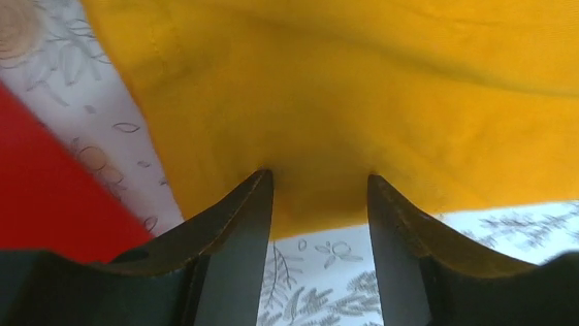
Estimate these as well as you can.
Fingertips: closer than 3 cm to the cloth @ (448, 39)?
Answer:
no
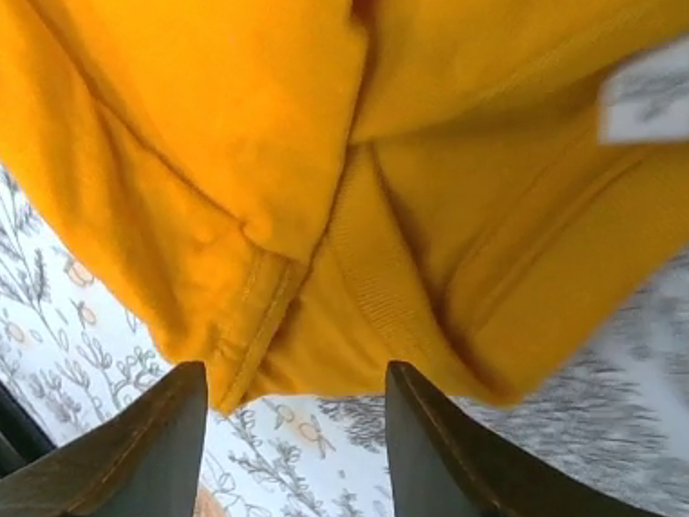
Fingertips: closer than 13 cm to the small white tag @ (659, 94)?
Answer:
yes
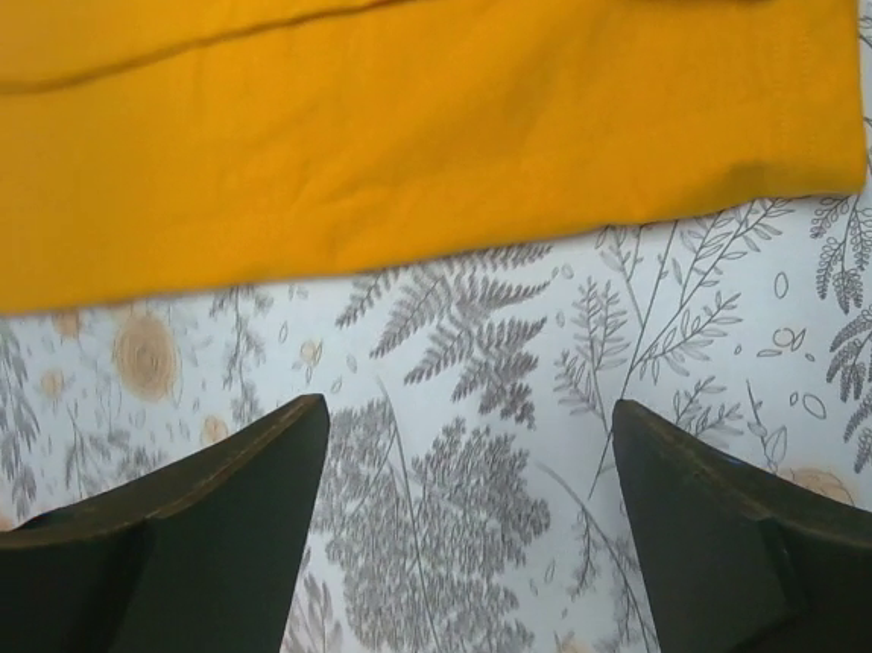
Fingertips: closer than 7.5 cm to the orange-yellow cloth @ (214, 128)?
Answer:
no
